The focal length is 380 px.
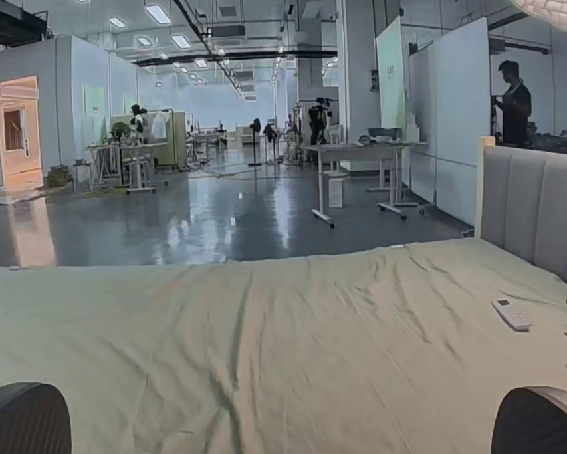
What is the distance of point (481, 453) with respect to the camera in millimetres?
433

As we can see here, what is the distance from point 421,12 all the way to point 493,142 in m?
6.598

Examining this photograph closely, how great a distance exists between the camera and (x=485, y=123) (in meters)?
2.665

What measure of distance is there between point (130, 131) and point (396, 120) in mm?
4761

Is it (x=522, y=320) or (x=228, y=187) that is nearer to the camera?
(x=522, y=320)

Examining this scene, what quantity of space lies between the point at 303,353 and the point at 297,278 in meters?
0.386

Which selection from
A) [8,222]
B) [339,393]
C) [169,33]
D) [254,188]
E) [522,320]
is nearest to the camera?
[339,393]

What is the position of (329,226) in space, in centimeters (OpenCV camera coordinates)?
(42.1, -0.4, 346.1)

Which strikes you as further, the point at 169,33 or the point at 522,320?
the point at 169,33

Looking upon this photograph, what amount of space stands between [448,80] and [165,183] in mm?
4660

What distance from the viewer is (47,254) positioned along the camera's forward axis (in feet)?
9.614

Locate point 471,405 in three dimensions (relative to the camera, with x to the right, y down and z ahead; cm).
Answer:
(30.6, 29.7, 53.1)

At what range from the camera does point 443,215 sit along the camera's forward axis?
142.92 inches

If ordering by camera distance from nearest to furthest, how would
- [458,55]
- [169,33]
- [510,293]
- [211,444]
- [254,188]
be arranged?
[211,444]
[510,293]
[458,55]
[254,188]
[169,33]

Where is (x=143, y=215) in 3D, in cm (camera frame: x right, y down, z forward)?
(-161.7, -12.6, 420.6)

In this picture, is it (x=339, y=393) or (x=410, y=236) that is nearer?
(x=339, y=393)

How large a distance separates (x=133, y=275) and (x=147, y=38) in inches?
287.61

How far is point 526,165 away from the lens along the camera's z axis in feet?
3.338

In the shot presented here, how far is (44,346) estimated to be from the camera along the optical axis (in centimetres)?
70.7

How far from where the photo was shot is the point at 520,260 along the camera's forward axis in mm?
1061

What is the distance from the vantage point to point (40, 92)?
5934mm

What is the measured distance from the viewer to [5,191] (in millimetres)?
5797

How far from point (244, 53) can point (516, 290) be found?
7.244m
